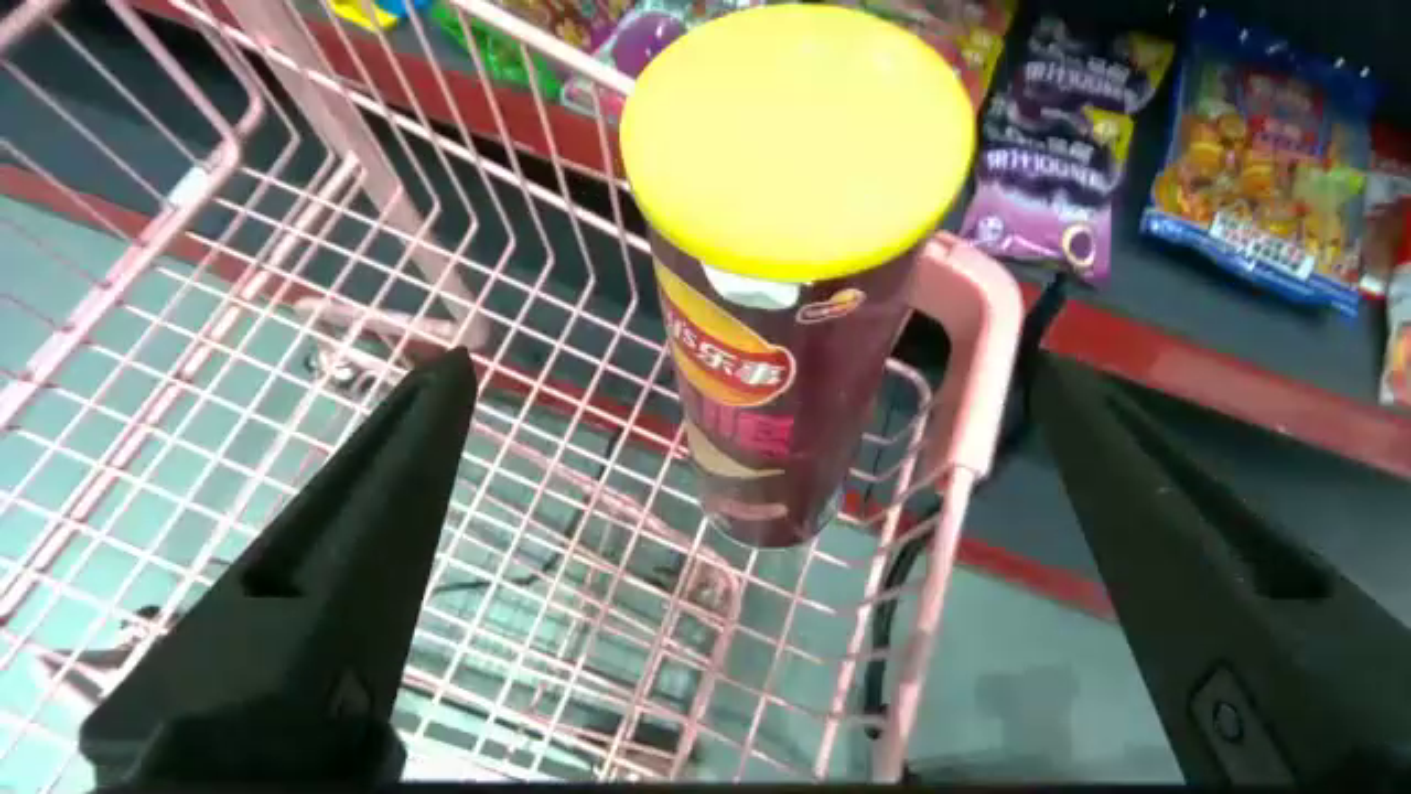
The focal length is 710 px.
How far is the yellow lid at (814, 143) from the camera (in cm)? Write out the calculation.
Real size ≈ 7.1 cm
Edge pixels: (622, 143), (973, 143)
Size in pixels = 973 − 622 = 351 px
Distance from the camera = focal length × real size ÷ size in pixels = 710 × 7.1 ÷ 351 = 14.4 cm
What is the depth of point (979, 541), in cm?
86.6
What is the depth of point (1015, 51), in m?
0.59
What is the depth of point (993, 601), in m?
0.92
